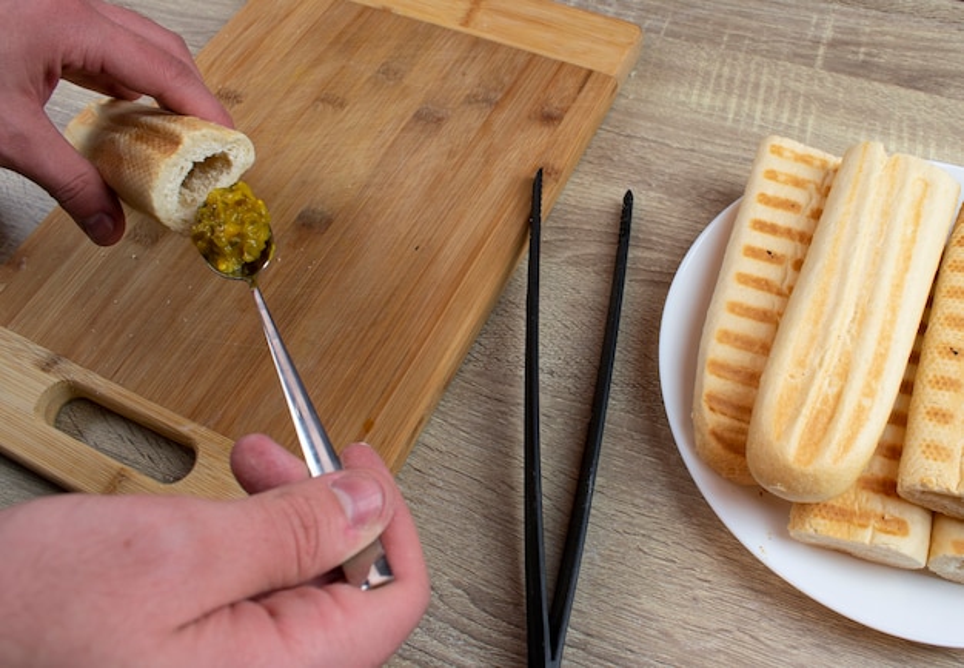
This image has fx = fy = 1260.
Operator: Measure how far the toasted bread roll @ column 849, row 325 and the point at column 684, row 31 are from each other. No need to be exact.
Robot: 30 cm
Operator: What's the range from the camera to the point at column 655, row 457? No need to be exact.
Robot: 62 cm
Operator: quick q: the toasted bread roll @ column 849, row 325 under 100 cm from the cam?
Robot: yes
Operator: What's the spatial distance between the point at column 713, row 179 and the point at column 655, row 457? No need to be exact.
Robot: 19 cm
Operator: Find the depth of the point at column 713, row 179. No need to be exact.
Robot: 72 cm
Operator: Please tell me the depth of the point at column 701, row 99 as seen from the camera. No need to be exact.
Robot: 76 cm
